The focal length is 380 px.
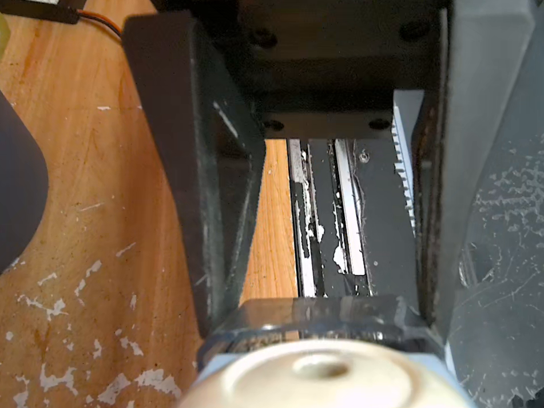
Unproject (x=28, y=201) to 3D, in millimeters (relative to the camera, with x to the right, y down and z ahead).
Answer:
(-195, 1, 348)

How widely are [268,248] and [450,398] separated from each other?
0.977ft

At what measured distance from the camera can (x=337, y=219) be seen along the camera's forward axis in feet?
1.231

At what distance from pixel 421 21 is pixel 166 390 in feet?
0.965

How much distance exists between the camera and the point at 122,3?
49.3 cm

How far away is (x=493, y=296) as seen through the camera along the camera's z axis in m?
0.337

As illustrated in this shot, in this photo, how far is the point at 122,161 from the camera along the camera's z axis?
39.6cm

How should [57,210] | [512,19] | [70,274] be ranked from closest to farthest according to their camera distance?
[512,19] → [70,274] → [57,210]

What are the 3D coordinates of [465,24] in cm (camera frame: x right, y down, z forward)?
(4.8, -4.1, 9.3)

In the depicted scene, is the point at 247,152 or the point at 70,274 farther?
the point at 70,274

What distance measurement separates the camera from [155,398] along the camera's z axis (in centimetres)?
29.8

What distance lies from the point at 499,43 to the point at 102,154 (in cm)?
37.4

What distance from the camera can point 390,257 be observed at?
0.353 meters

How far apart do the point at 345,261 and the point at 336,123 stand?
226mm

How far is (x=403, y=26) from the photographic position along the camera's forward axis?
0.108 meters

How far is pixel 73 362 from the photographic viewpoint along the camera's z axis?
31.1 centimetres
